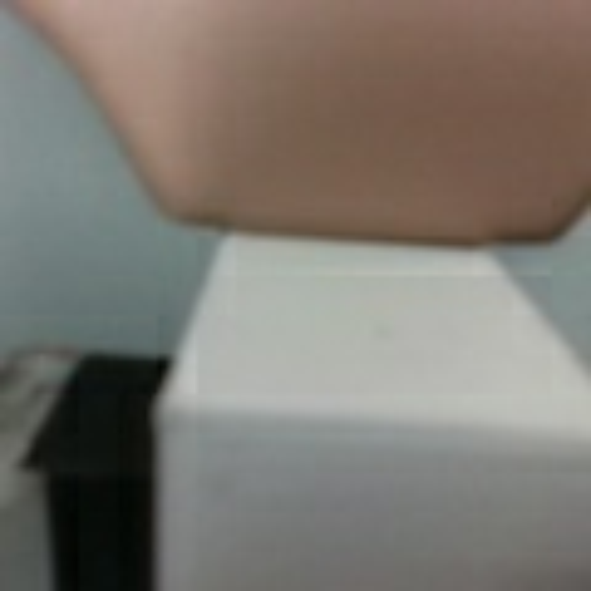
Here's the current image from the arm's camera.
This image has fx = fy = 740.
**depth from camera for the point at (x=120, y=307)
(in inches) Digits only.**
5.6

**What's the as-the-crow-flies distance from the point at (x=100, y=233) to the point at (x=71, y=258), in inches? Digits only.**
0.3

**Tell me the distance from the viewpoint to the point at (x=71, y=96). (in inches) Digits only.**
5.1

